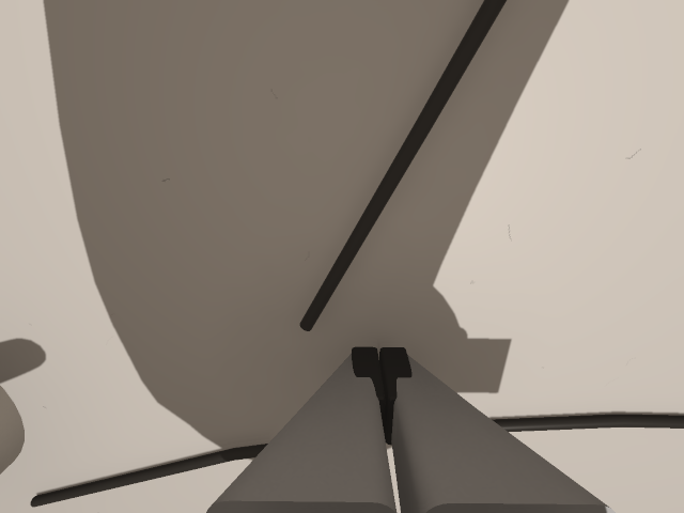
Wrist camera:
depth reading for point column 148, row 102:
2.8 inches
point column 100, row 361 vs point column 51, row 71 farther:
point column 100, row 361
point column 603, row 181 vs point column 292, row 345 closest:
point column 603, row 181
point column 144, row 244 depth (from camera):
3.3 inches
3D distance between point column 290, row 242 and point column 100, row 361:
3.0 inches
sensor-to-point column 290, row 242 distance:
3.2 inches
